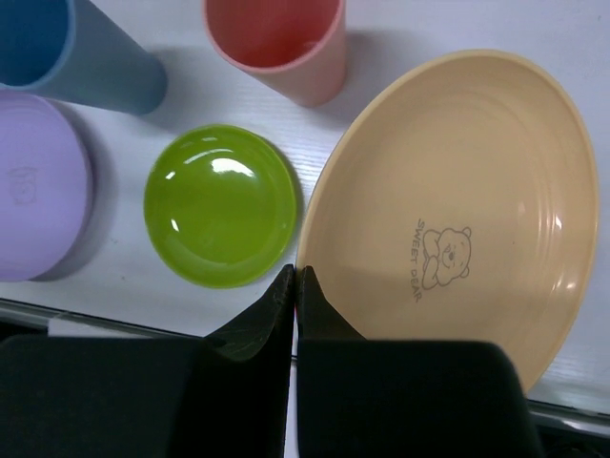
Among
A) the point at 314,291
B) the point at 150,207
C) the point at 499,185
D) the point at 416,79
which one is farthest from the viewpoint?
the point at 150,207

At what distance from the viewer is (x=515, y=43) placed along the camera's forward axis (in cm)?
30.8

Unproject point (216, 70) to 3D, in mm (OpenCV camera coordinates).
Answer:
(-93, -150, 358)

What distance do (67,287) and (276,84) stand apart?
329 millimetres

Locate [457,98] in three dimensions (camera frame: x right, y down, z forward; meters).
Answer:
(0.064, -0.057, 0.166)

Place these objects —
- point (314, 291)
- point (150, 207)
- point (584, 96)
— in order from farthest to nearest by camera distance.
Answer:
1. point (150, 207)
2. point (584, 96)
3. point (314, 291)

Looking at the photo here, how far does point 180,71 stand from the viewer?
14.36 inches

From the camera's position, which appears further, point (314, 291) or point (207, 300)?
point (207, 300)

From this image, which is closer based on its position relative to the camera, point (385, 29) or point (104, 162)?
point (385, 29)

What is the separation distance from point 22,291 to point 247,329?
454mm

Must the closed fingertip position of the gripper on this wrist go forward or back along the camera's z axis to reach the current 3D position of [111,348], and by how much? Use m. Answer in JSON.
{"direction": "back", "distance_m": 0.116}

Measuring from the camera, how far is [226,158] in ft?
1.163

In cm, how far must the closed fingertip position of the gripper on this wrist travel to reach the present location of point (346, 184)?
4.4

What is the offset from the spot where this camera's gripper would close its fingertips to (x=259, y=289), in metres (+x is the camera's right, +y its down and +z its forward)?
(-0.046, 0.042, 0.211)

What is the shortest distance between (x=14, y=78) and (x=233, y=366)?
0.335 m

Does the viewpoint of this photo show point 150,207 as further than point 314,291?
Yes

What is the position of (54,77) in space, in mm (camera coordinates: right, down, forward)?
(-174, -100, 249)

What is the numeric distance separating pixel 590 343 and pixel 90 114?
517 millimetres

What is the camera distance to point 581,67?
30.0cm

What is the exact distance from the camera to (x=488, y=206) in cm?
18.8

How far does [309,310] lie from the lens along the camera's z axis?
9.6 cm

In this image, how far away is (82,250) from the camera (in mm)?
396

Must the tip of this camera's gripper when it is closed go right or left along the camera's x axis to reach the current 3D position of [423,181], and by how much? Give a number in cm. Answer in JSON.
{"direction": "right", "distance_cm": 5.7}

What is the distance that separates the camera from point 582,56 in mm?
299

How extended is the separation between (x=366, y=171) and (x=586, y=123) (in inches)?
9.77

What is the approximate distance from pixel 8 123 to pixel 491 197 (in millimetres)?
475

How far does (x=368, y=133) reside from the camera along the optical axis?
0.153m
